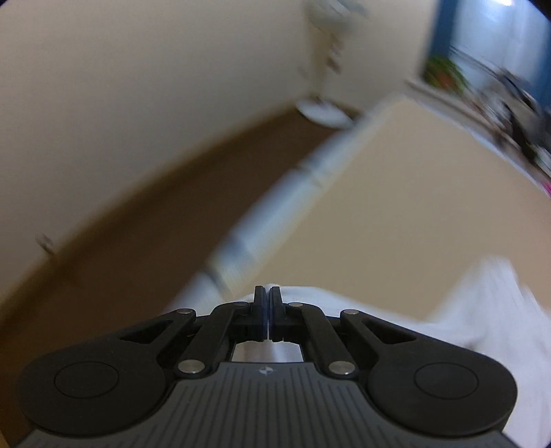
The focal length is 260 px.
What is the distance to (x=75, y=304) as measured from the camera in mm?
871

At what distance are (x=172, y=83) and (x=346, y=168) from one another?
904 mm

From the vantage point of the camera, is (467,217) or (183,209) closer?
(467,217)

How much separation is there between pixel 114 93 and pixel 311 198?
90.3 centimetres

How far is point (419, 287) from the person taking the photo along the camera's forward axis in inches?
15.93

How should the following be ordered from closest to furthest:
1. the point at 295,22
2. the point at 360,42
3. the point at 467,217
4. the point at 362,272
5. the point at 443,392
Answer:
the point at 443,392
the point at 362,272
the point at 467,217
the point at 295,22
the point at 360,42

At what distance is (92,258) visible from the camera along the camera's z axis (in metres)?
1.03

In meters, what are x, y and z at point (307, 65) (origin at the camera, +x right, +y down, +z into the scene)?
(0.297, -1.259, 1.632)

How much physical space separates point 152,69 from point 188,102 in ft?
0.96

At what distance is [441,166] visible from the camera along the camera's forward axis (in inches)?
29.14

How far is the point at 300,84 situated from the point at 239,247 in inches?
68.59

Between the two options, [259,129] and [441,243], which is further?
[259,129]

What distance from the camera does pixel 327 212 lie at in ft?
1.68

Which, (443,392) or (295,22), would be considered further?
(295,22)

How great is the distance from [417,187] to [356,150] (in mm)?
214

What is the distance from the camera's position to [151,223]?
3.934ft

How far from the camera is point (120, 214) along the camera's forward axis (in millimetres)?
1186

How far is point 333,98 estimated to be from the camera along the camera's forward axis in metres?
1.89

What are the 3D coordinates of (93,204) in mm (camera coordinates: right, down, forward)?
(-823, -133, 1004)

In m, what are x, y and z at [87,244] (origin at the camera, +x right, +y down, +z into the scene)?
(-0.929, 0.059, 1.083)

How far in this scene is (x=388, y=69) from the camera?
1.52 m

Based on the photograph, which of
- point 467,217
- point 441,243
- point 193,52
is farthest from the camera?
point 193,52

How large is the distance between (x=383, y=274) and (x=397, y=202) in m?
0.23
